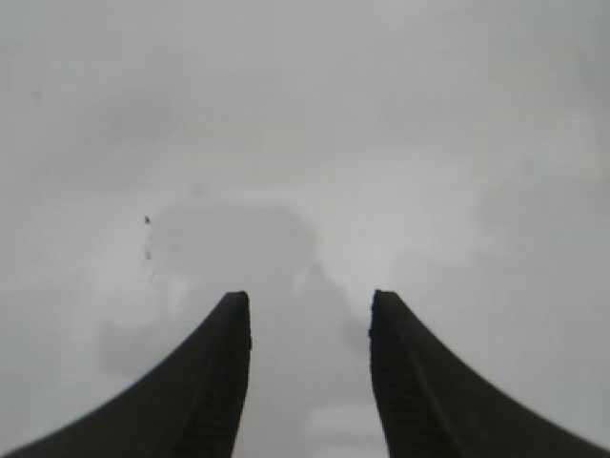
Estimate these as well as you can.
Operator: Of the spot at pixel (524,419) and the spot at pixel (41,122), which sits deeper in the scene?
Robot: the spot at pixel (41,122)
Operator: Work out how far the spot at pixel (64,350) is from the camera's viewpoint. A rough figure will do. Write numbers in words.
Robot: two hundred seventy-one millimetres
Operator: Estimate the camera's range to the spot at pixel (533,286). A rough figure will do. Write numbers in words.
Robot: two hundred sixty millimetres
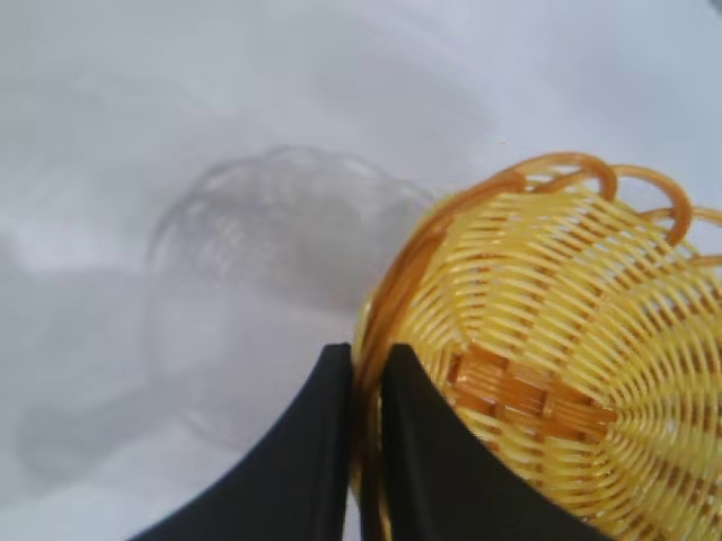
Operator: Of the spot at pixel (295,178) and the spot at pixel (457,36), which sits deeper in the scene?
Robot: the spot at pixel (457,36)
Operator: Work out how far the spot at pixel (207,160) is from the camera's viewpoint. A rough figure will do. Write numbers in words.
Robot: two hundred twenty-three millimetres
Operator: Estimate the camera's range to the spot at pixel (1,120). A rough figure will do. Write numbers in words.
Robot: one hundred eighty-five millimetres
